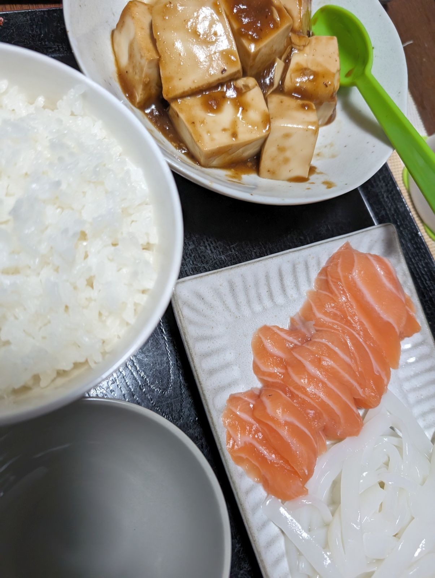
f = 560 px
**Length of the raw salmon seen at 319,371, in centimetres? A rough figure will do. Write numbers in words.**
eleven centimetres

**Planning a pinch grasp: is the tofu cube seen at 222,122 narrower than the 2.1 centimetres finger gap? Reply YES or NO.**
NO

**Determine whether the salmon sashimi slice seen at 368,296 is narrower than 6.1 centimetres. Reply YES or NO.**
YES

